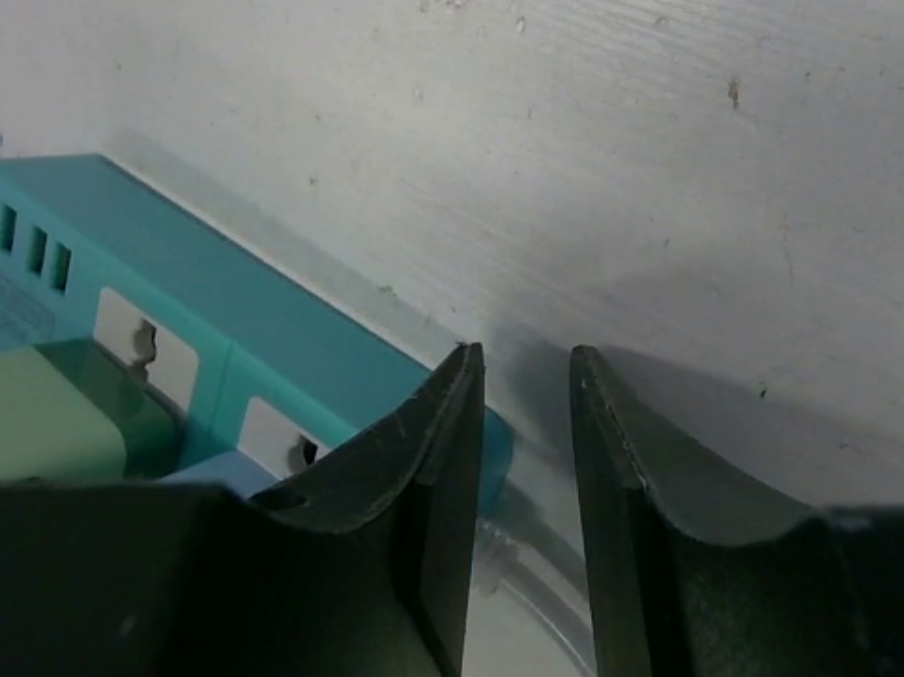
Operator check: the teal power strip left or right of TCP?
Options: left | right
left
